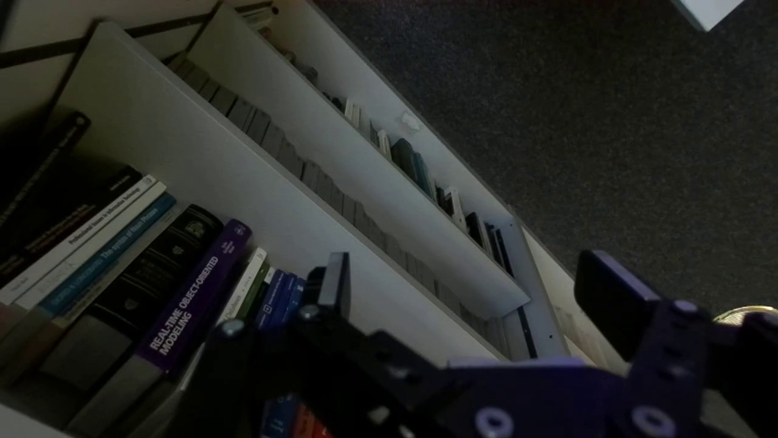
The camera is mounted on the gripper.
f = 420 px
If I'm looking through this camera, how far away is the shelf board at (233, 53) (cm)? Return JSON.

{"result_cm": 81.6}

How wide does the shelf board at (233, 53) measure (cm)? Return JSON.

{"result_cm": 12.3}

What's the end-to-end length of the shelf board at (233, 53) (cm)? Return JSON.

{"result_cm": 95.6}

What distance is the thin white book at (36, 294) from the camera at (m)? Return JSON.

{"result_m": 0.391}

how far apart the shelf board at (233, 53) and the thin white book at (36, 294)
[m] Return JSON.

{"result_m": 0.580}

